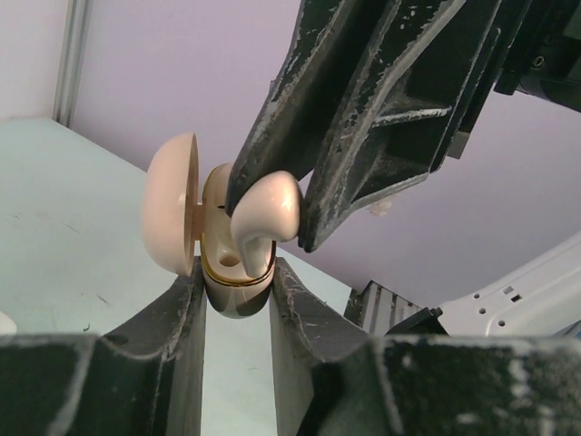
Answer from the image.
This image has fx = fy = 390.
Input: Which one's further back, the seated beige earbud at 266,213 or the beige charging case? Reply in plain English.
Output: Out of the seated beige earbud at 266,213 and the beige charging case, the one further from the camera is the beige charging case.
